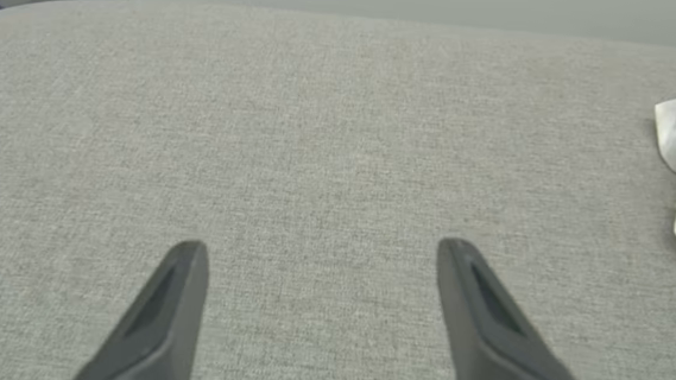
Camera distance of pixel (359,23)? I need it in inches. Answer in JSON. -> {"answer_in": 15.8}
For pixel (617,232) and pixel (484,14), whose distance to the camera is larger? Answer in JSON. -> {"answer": "pixel (484,14)"}
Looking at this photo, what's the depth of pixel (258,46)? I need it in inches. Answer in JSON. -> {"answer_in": 14.0}
